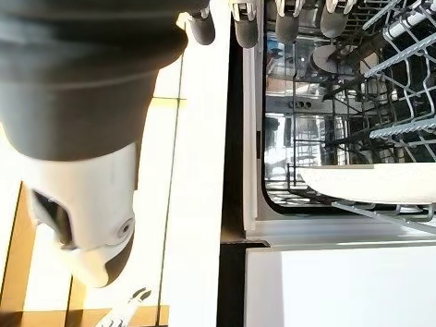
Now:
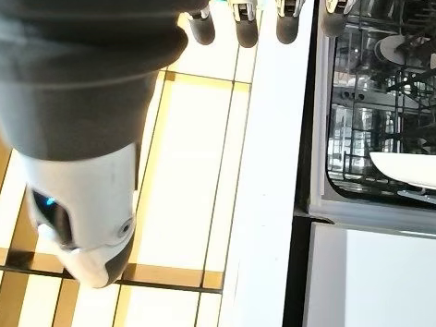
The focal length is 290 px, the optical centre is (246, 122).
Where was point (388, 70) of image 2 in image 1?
[322, 79]
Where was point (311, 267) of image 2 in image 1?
[246, 299]
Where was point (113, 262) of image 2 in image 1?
on the gripper
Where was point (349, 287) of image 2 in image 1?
[287, 314]
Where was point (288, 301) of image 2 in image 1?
out of view
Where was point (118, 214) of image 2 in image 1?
on the gripper
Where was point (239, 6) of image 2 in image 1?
on the gripper
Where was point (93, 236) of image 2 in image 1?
on the gripper
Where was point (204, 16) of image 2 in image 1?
on the gripper
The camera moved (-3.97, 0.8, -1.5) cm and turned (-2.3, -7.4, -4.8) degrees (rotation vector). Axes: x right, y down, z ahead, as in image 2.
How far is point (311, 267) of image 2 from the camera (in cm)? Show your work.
In image 1: (246, 299)
Lens distortion: small
With the camera's turn undone = (246, 299) rotated by (2.3, 7.4, 4.8) degrees = (269, 285)
Shift in x = 269 - 311 = -42 px
Pixels from centre = 269 - 246 = 23 px
Depth = (focal length * move right - pixels from centre * move ahead) / shift = (290 * (-3.97) - 23 * (-1.5)) / (-42) = (-1151.3 - (-34.5)) / (-42) = -1116.8 / (-42) = 26.6 cm
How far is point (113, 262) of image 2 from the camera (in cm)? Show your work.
In image 1: it moves with the camera, so can't triangulate
Estimated depth ≈ 8.3 cm
